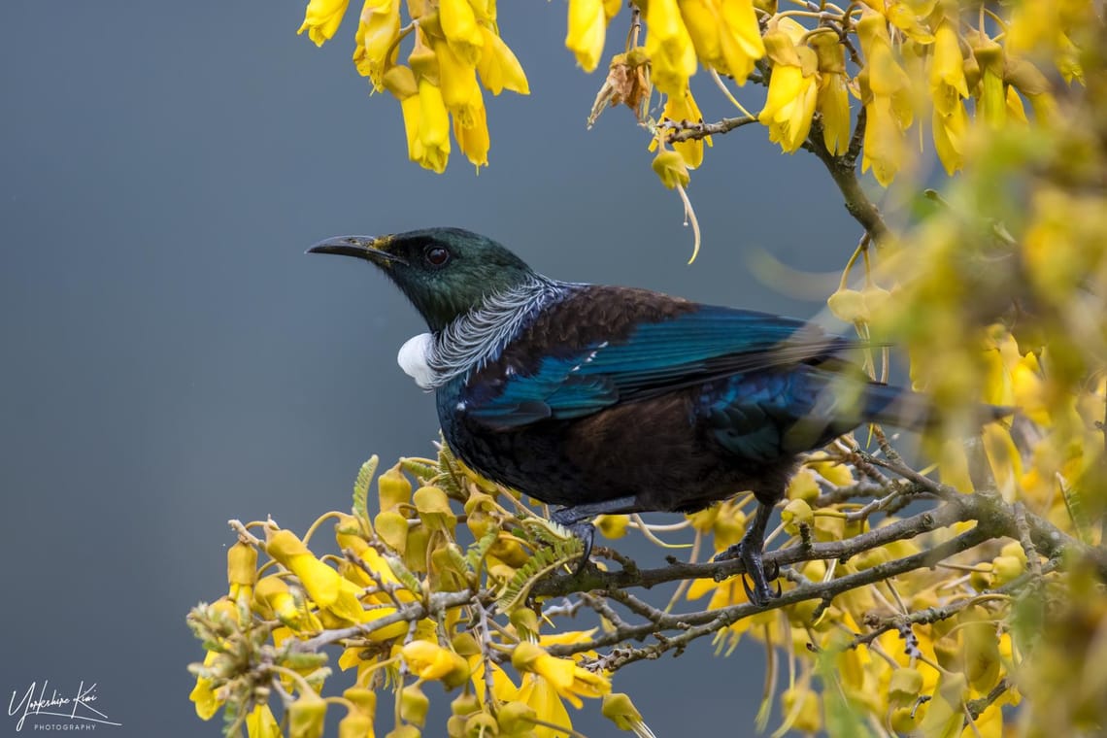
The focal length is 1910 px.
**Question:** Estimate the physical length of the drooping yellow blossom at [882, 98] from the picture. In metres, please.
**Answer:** 0.055 meters

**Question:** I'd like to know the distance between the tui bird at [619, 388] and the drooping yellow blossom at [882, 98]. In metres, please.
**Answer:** 0.215 meters

